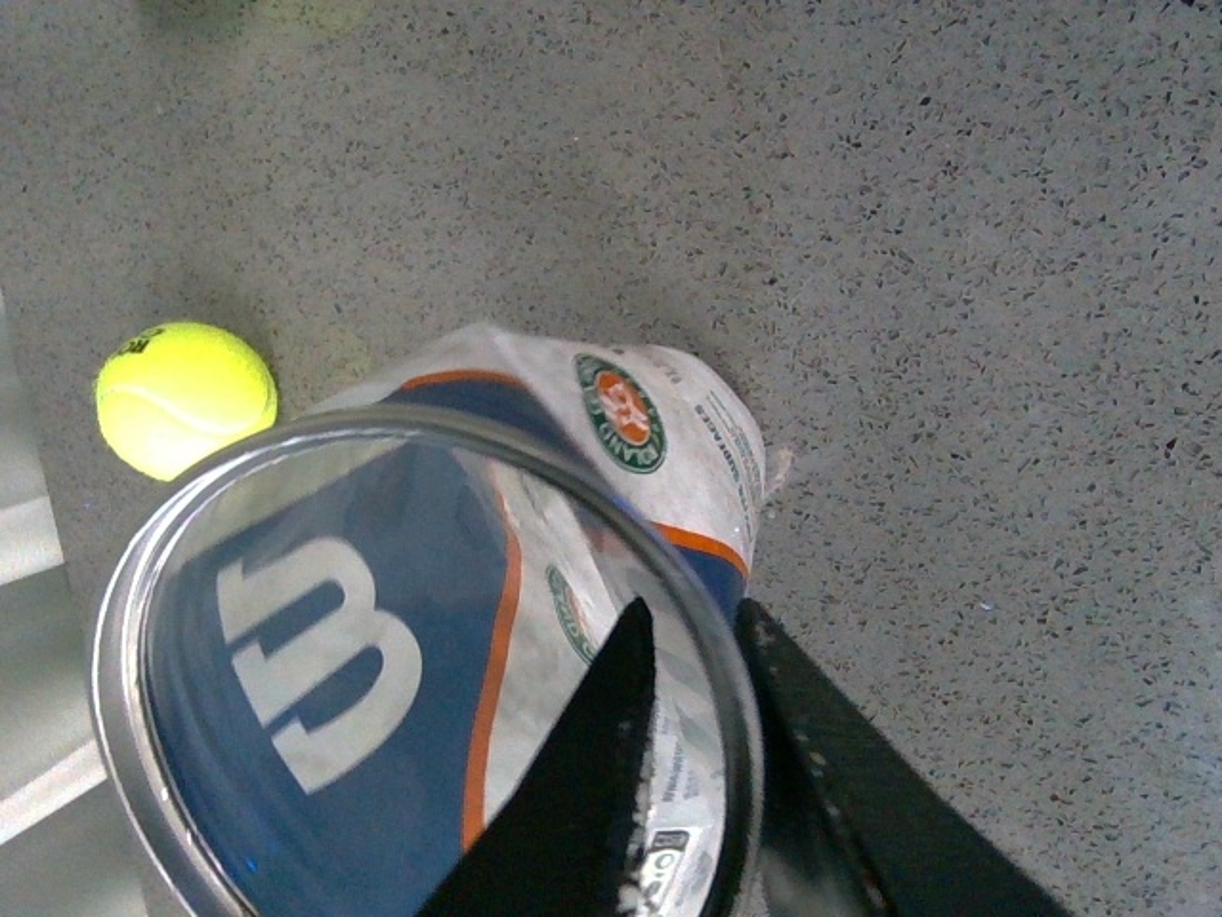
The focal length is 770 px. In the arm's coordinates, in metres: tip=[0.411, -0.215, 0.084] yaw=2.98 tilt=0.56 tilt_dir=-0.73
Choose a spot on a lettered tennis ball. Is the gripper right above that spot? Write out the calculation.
Lettered tennis ball: pixel (184, 390)
Spot straight below the gripper: (878, 431)
Offset right in the picture ≈ -0.254 m
Offset up in the picture ≈ 0.001 m
Picture right, in the arm's axes = (cos(yaw), sin(yaw)) = (cos(2.98), sin(2.98)) = (-0.987, 0.161)
Picture up, in the arm's axes = (-sin(yaw), cos(yaw)) = (-0.161, -0.987)
Move = offset right * picture right + offset up * picture up = -0.254 * (-0.987, 0.161) + 0.001 * (-0.161, -0.987) = (0.251, -0.042) m
Target = tip + move = (0.411, -0.215) + (0.251, -0.042) = (0.662, -0.257) m
Length of the move = sqrt(0.251^2 + (-0.042)^2) = 0.254 m
Lined up (within 0.02 m)? 0.254 >= 0.02, so no
